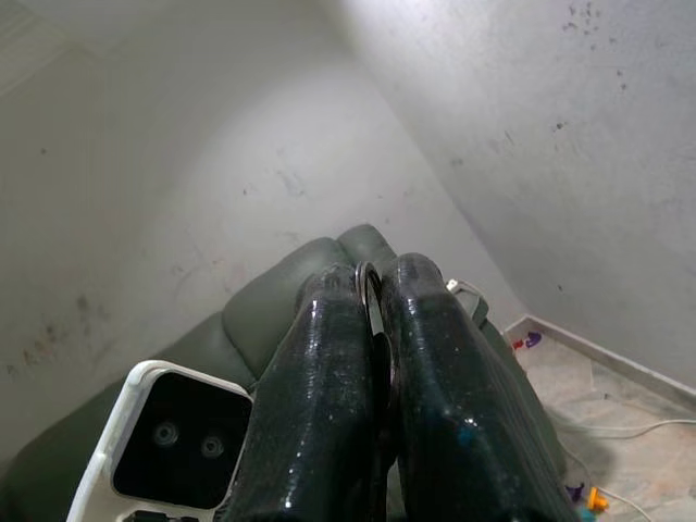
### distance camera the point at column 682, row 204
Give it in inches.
around 29.2 in

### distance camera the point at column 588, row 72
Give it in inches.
around 29.5 in

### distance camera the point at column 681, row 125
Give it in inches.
around 25.5 in

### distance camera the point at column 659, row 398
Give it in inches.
around 45.7 in

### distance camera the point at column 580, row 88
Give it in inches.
around 31.2 in

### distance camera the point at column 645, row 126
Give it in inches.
around 28.0 in

